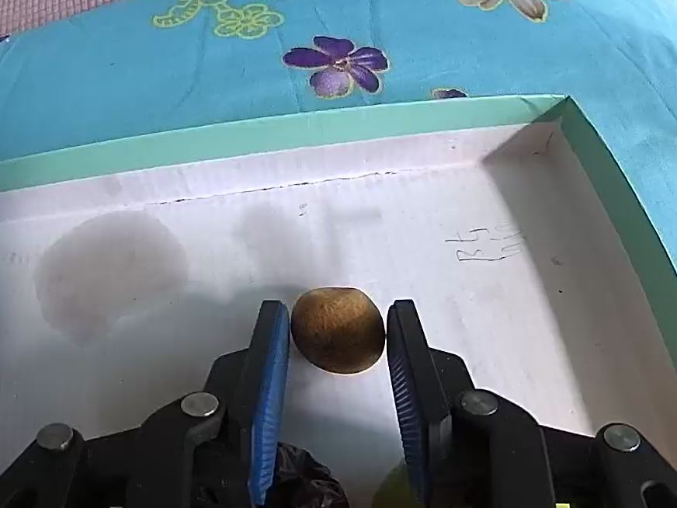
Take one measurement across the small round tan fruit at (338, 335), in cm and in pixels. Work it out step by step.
True span ≈ 2.3 cm
Edge pixels: (338, 287), (338, 373)
Span in the image = 373 − 287 = 86 px
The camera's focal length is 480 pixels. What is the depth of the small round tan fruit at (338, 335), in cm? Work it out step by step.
Distance = focal length × true span / span in the image = 480 × 2.3 / 86 = 12.8 cm
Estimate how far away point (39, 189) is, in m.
0.153
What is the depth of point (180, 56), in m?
0.221
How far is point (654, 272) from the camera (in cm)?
12.2
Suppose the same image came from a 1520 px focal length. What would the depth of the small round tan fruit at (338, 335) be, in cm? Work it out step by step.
Distance = focal length × true span / span in the image = 1520 × 2.3 / 86 = 40.7 cm
